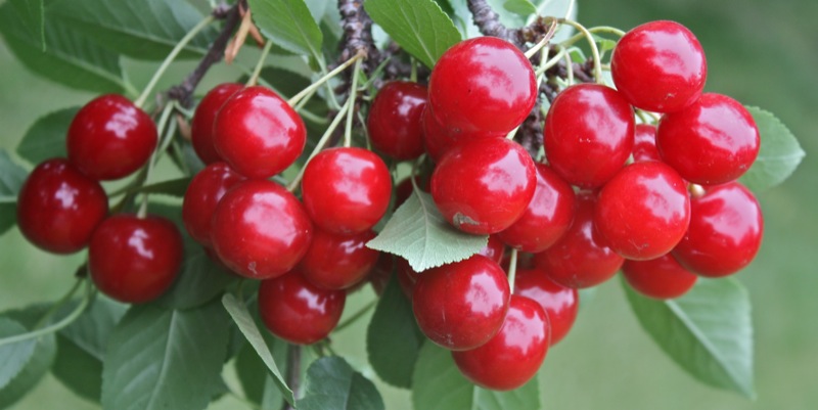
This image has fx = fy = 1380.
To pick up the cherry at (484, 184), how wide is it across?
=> 19 mm
